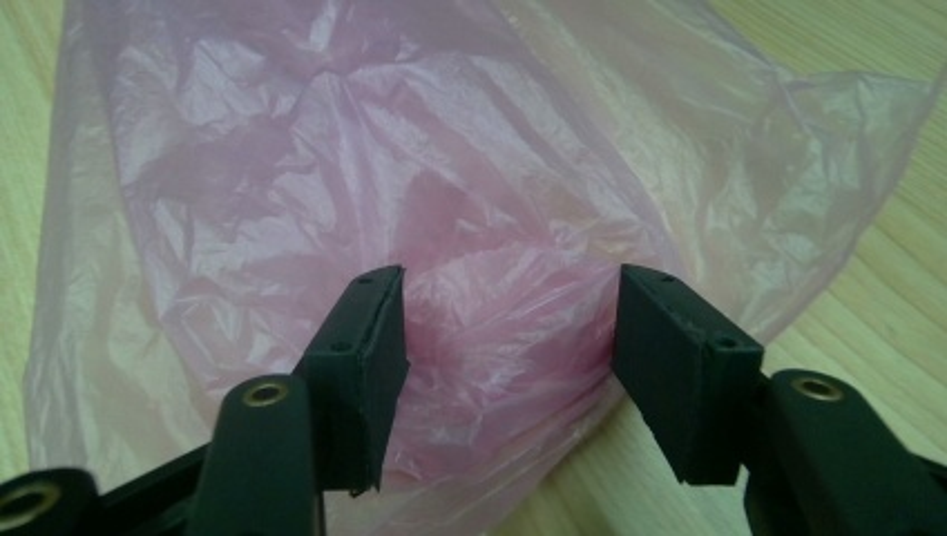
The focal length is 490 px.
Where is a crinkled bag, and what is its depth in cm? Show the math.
Pixel: (508, 146)
Endpoints: (41, 266), (838, 266)
Span in the image = 838 - 41 = 797 px
Real span ≈ 18.6 cm
Distance from the camera = focal length · real span / span in the image = 490 · 18.6 / 797 = 11.4 cm
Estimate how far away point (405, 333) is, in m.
0.095
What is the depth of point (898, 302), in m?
0.119
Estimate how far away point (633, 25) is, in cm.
15.6
